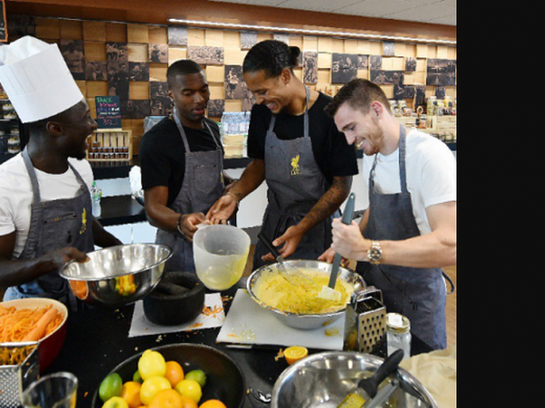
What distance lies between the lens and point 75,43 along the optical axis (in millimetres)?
5106

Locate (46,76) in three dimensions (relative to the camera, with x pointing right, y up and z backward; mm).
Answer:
(-999, 567, -1857)

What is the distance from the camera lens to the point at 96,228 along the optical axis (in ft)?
7.08

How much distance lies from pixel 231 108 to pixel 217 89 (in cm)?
35

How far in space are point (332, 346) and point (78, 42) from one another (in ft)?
16.7

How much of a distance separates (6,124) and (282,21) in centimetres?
360

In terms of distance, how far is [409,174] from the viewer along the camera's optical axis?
1890 mm

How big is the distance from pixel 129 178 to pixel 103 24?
7.23ft

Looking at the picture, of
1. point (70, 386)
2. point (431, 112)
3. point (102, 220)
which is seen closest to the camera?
point (70, 386)

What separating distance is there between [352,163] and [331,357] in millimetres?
1478

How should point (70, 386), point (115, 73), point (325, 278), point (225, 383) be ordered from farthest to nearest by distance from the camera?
1. point (115, 73)
2. point (325, 278)
3. point (225, 383)
4. point (70, 386)

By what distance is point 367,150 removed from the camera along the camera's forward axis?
6.77ft

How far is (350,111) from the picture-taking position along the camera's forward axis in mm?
1976

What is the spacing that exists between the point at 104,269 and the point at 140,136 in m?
4.25

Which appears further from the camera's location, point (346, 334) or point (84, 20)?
point (84, 20)

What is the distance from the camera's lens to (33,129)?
1.80m

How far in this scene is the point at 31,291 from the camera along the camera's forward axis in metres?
1.81

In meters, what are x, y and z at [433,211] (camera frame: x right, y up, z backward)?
(0.61, -0.03, -1.73)

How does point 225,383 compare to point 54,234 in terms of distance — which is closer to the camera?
point 225,383

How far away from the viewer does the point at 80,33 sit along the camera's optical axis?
5.14 metres

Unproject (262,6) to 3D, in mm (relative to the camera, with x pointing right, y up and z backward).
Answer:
(-136, 2521, -5613)

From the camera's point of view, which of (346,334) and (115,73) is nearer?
(346,334)

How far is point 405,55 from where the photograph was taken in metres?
7.88
